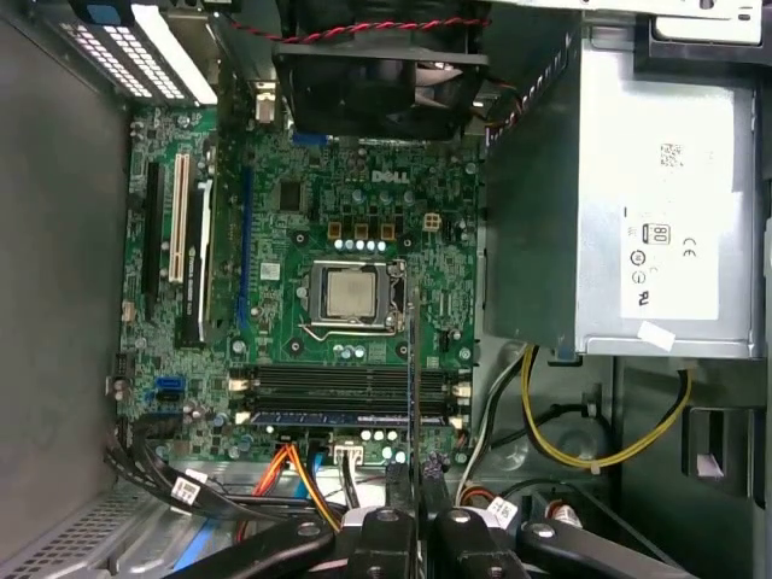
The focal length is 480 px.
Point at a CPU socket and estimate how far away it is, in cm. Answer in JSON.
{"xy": [352, 294], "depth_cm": 33.0}
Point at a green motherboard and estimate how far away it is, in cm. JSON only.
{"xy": [278, 340], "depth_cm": 33.2}
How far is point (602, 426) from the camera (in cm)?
35.3
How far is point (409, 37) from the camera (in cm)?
19.5
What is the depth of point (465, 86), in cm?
22.6
